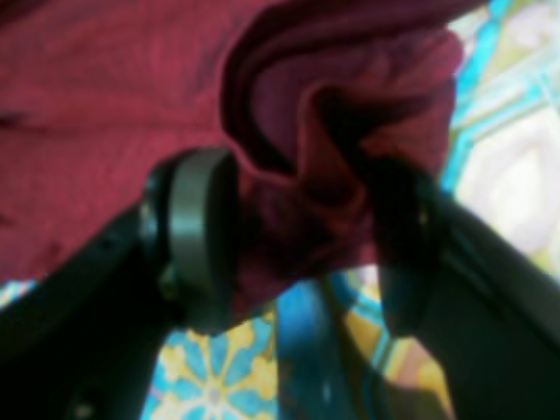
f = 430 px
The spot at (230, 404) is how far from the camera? I'd say 13.8 cm.
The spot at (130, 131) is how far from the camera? I'd say 16.3 cm.
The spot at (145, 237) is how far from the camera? I'd say 8.4 cm.
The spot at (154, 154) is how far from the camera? I'd say 15.5 cm.
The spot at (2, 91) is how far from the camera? I'd say 19.9 cm.
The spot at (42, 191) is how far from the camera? I'd say 17.8 cm.
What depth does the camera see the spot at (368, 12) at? 10.9 cm from the camera.
